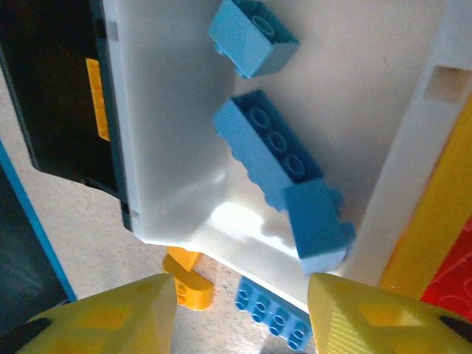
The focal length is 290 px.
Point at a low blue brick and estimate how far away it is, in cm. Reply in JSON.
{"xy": [277, 162], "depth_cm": 14.4}
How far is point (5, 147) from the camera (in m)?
0.49
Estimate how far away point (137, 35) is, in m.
0.11
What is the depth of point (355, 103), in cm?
14.2
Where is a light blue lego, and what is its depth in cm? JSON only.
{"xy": [246, 32], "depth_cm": 12.8}
